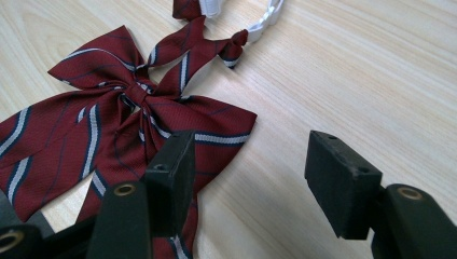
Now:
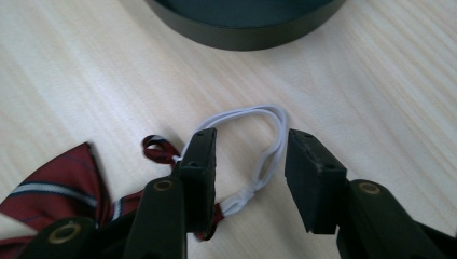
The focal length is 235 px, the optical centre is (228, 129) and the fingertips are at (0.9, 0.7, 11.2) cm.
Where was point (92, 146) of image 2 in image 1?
[128, 31]
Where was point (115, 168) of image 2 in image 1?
[149, 42]
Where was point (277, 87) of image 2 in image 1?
out of view
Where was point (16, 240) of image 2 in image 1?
[63, 96]
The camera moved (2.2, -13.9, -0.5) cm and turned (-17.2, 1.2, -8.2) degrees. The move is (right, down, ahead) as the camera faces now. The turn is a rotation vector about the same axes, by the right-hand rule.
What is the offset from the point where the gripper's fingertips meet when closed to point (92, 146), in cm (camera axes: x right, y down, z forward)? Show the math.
Match in image 1: (128, 31)
Lens distortion: small
Corrected for the turn = (128, 31) rotated by (17.2, -1.2, 8.2) degrees = (124, -87)
Disparity in y = -87 − 146 = -233 px
Pixels from centre = -87 − 129 = -216 px
Depth = (focal length × move down − pixels from centre × move ahead) ÷ disparity = (235 × (-13.9) − (-216) × (-0.5)) ÷ (-233) = (-3266.5 − 108) ÷ (-233) = -3374.5 ÷ (-233) = 14.5 cm
Right of the camera = (x − centre x) × depth ÷ focal length = (92 − 228) × 14.5 ÷ 235 = -8.4 cm
Down from the camera = (y − centre y) × depth ÷ focal length = (146 − 129) × 14.5 ÷ 235 = 1.0 cm
Offset = (right, down, depth) − fingertips = (-8.4, 1.0, 14.5) − (0.9, 0.7, 11.2) = (-9.3, 0.3, 3.3) cm
Would the fingertips close on that exact spot? no
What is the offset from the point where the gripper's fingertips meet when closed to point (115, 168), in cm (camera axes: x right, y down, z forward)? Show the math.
Match in image 1: (149, 42)
Lens distortion: small
Corrected for the turn = (149, 42) rotated by (17.2, -1.2, 8.2) degrees = (149, -66)
Disparity in y = -66 − 168 = -234 px
Pixels from centre = -66 − 129 = -195 px
Depth = (focal length × move down − pixels from centre × move ahead) ÷ disparity = (235 × (-13.9) − (-195) × (-0.5)) ÷ (-234) = (-3266.5 − 97.5) ÷ (-234) = -3364 ÷ (-234) = 14.4 cm
Right of the camera = (x − centre x) × depth ÷ focal length = (115 − 228) × 14.4 ÷ 235 = -6.9 cm
Down from the camera = (y − centre y) × depth ÷ focal length = (168 − 129) × 14.4 ÷ 235 = 2.4 cm
Offset = (right, down, depth) − fingertips = (-6.9, 2.4, 14.4) − (0.9, 0.7, 11.2) = (-7.8, 1.7, 3.2) cm
Would the fingertips close on that exact spot? no
